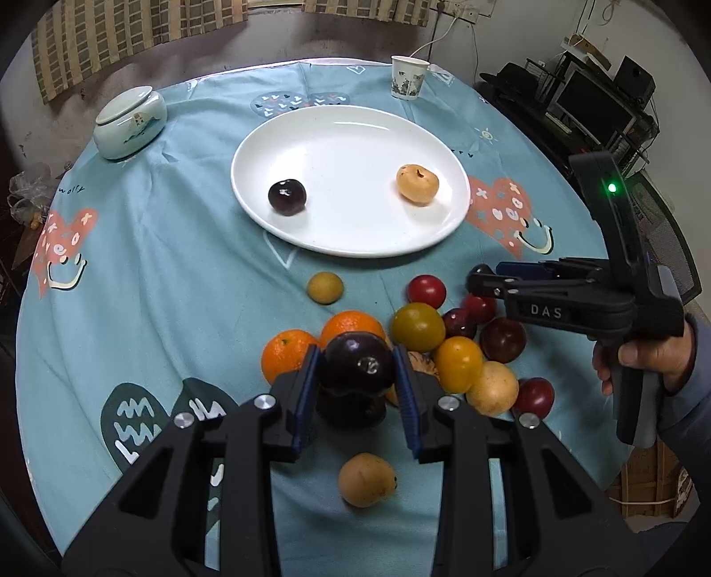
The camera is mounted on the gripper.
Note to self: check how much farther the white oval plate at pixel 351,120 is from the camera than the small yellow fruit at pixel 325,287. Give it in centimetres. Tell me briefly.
That's about 11.7 cm.
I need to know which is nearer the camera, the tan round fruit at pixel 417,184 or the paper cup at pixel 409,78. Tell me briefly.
The tan round fruit is closest.
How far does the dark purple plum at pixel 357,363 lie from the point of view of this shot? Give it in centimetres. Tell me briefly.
10.4 cm, roughly.
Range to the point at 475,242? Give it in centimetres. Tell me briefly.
Somewhere near 27.2 cm.
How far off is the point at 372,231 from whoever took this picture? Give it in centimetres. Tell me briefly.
I'd estimate 25.2 cm.
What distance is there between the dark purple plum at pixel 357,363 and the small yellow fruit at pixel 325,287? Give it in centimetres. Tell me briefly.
The distance is about 10.8 cm.
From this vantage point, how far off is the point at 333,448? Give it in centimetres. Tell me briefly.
The point at 333,448 sits about 16.4 cm away.
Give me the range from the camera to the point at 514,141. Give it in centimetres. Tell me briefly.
Maybe 39.1 cm.
